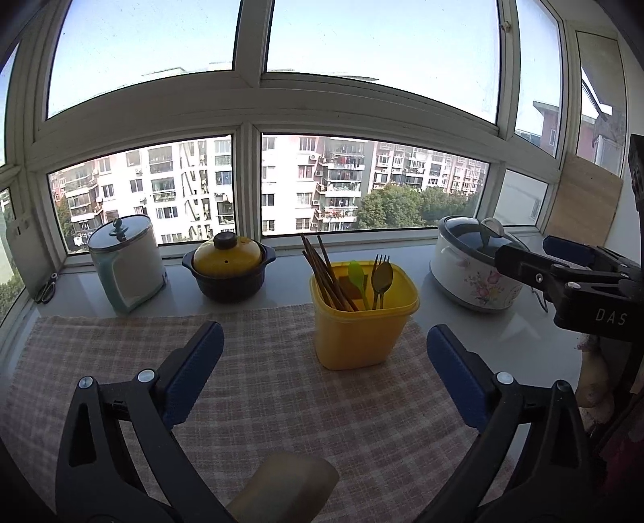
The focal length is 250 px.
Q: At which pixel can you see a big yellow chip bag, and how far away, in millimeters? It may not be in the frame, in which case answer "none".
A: none
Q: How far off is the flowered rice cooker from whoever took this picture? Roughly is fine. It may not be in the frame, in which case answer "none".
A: approx. 447 millimeters
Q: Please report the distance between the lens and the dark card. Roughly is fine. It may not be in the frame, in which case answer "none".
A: none
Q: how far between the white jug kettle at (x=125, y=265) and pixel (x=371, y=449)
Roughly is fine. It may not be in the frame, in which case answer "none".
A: approx. 518 millimeters
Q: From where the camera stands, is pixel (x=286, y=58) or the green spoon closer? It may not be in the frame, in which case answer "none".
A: the green spoon
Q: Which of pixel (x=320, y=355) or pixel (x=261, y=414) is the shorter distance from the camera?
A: pixel (x=261, y=414)
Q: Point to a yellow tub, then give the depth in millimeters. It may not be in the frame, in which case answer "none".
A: (x=356, y=333), 304 millimeters
